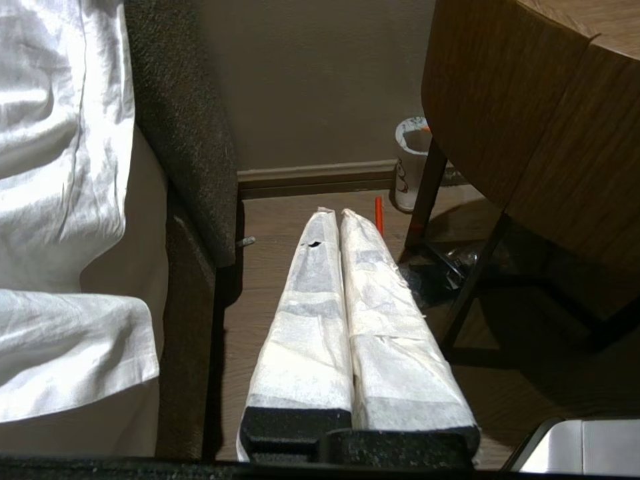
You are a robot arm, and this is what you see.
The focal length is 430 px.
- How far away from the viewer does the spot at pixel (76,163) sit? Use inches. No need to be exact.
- The camera sees the spot at pixel (76,163) at a depth of 11 in.
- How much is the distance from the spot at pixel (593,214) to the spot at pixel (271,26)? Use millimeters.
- The spot at pixel (271,26) lies at a distance from the spot at pixel (593,214) of about 534 mm.
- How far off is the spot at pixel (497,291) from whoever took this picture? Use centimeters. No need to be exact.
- From the lens, the spot at pixel (497,291) is about 82 cm away.
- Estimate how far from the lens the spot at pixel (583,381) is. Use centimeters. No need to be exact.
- The spot at pixel (583,381) sits 72 cm from the camera.
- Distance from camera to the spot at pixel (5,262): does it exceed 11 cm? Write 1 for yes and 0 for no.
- 1
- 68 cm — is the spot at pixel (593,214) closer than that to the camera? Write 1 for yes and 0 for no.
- 1
